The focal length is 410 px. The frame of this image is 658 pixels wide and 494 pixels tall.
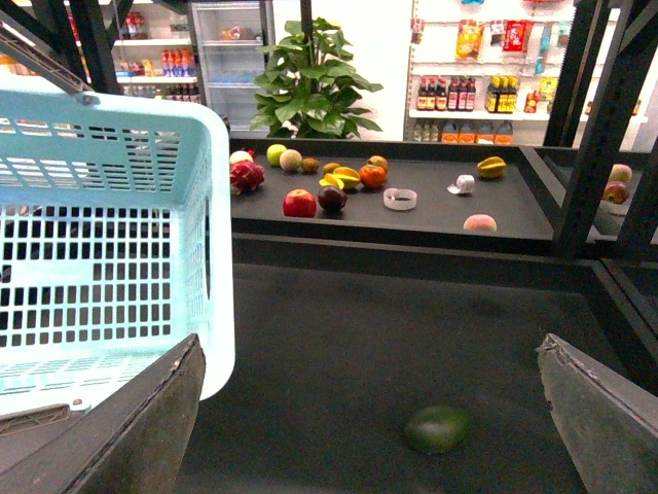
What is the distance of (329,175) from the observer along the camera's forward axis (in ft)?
4.287

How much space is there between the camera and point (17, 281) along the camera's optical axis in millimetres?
458

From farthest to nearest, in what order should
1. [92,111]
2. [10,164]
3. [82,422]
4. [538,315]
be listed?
[538,315], [10,164], [92,111], [82,422]

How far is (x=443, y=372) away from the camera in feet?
2.191

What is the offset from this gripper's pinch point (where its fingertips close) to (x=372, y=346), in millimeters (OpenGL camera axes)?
(68, -143, -622)

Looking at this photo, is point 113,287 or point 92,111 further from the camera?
point 113,287

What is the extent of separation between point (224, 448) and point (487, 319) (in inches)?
20.34

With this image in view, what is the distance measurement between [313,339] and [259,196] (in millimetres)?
674

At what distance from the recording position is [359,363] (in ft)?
2.253

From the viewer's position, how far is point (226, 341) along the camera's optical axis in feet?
1.126

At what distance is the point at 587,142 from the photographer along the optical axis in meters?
0.740

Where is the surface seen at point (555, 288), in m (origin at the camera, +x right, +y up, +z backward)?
(0.472, -0.076, -0.848)

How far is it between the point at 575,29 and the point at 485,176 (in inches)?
29.67

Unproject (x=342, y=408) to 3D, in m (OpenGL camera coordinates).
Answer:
(0.020, -0.233, -0.612)

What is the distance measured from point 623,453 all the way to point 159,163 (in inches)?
18.29

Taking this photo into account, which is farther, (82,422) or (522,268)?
(522,268)

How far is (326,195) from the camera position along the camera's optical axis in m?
1.174

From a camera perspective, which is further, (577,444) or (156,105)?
(156,105)

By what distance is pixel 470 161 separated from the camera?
1526 millimetres

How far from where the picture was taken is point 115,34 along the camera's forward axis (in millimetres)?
875

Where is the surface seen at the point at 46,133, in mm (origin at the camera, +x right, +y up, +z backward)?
(-264, 111, -378)

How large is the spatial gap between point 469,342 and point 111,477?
0.730 meters

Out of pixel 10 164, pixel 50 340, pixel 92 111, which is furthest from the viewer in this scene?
pixel 50 340

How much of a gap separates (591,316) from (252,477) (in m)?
0.673

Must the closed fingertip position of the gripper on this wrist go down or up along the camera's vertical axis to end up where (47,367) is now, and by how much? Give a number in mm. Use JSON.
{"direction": "down", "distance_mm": 99}

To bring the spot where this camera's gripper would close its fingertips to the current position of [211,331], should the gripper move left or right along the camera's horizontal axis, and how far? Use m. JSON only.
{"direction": "left", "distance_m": 0.111}

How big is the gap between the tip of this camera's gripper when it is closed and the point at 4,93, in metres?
0.384
